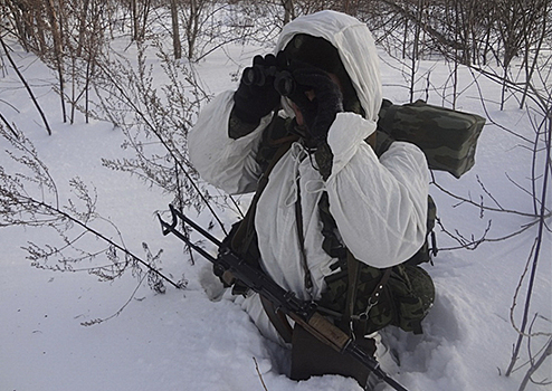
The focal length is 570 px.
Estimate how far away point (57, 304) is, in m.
2.004
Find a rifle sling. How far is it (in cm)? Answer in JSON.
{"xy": [249, 237], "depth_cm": 178.8}
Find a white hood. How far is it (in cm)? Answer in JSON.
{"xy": [348, 49], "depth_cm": 151.1}
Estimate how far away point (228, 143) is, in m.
1.744
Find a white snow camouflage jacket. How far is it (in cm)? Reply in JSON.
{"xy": [351, 183], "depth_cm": 141.8}
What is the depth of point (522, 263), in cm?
212.9
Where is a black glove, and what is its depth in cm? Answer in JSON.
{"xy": [319, 103], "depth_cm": 146.0}
